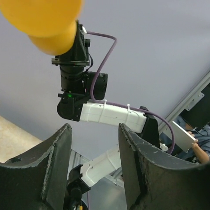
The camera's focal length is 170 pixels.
Calculate the distance from point (62, 132) to point (70, 84). I need it in centimetres.
32.2cm
From where this photo was taken, how far away is point (70, 84)? I need it in centimetres.
42.5cm
is point (26, 29) more distant from the lens than point (187, 125)
Answer yes or no.
No
